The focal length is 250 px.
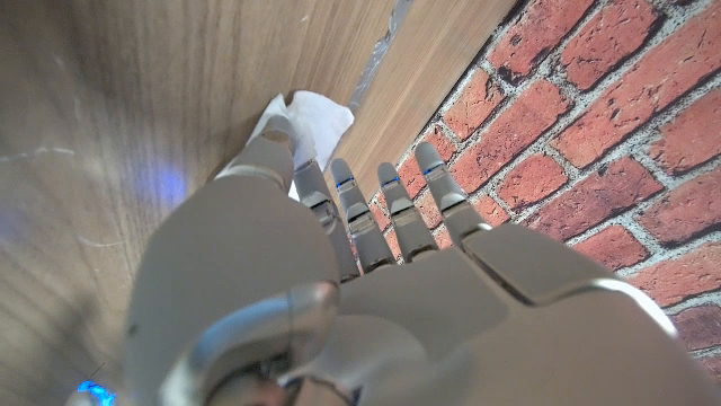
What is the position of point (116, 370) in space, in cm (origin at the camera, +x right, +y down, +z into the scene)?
(-20.9, 13.0, 22.0)

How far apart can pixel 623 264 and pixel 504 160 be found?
205mm

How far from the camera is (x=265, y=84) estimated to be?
4.83 inches

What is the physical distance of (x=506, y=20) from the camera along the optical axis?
13.28 inches

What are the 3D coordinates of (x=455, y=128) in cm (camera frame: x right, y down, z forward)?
(16.6, -12.3, 41.3)

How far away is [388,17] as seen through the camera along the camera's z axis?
0.157 meters

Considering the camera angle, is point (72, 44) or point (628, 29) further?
point (628, 29)

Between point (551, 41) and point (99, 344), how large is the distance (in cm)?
53.2

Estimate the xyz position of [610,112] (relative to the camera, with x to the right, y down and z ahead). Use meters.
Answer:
(0.317, -0.111, 0.312)

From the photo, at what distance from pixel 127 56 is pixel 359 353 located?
0.103 m

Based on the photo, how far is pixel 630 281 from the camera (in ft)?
1.164

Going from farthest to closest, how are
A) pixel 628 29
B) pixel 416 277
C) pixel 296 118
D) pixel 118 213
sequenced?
1. pixel 628 29
2. pixel 296 118
3. pixel 118 213
4. pixel 416 277

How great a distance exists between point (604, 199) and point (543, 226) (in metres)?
0.076

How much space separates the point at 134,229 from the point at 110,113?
64mm

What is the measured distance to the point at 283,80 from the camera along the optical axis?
0.129 m

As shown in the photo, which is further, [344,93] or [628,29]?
[628,29]

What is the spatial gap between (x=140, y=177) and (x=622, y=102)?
47.1cm

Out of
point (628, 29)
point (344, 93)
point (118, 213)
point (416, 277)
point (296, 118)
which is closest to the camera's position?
point (416, 277)

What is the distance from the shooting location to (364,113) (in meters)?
0.225

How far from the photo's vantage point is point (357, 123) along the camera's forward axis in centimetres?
23.0

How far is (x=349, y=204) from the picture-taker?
0.449ft

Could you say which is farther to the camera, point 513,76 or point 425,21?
point 513,76

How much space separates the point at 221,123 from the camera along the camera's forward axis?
0.391ft
